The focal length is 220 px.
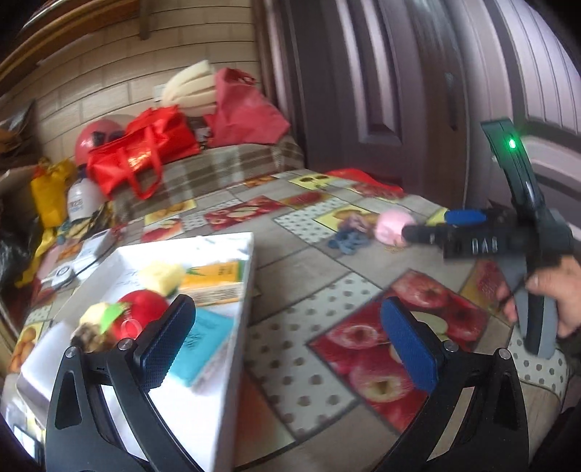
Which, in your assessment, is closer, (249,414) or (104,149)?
(249,414)

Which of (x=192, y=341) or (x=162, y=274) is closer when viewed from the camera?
(x=192, y=341)

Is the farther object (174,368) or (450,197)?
(450,197)

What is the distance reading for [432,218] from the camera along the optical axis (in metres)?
0.347

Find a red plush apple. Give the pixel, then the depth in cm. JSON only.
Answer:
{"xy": [140, 309], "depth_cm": 16.1}

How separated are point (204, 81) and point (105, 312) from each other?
0.830 metres

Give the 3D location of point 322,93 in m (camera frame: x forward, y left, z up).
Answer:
(0.789, -0.149, 0.606)

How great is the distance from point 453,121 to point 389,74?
0.356 m

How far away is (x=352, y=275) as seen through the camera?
0.836 ft

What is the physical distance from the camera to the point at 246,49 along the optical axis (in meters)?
0.874

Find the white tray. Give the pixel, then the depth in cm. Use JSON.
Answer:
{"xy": [232, 349], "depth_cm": 13.9}

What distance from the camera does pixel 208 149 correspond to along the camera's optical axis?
78.3cm

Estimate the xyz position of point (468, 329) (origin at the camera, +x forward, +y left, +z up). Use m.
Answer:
(0.148, -0.173, -0.088)

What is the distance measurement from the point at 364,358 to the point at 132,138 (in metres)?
0.835

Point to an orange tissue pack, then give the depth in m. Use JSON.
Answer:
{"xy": [214, 280], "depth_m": 0.225}

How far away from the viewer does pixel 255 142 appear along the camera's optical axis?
74.2 centimetres

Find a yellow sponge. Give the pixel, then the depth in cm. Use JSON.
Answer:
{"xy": [162, 276], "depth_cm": 23.8}

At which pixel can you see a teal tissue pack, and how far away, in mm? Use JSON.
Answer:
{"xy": [203, 341], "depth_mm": 153}

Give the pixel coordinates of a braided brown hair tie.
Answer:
(85, 336)

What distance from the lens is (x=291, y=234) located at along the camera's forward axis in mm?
366

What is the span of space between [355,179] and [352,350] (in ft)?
2.546

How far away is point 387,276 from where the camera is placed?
0.242 meters

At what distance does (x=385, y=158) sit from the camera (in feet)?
2.460
